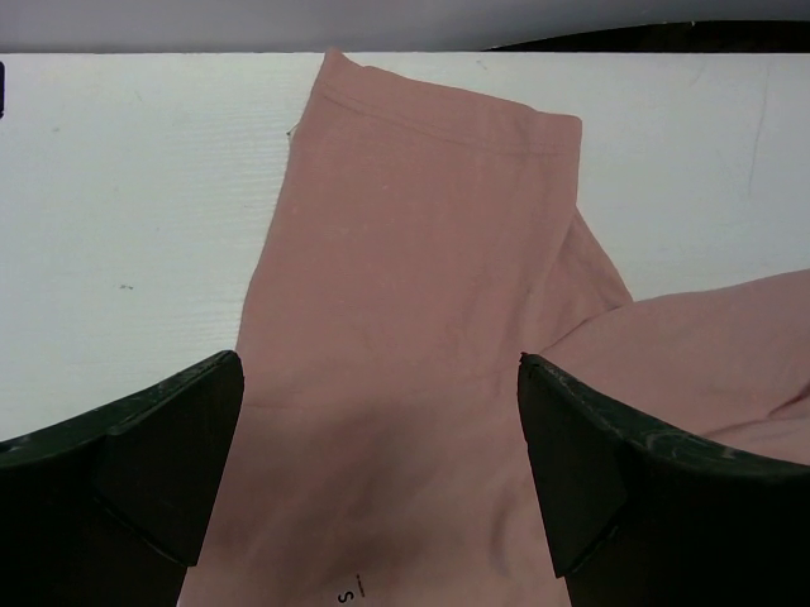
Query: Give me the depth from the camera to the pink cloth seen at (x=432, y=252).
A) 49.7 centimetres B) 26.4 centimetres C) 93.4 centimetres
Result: B
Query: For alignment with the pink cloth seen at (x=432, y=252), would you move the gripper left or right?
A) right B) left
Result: A
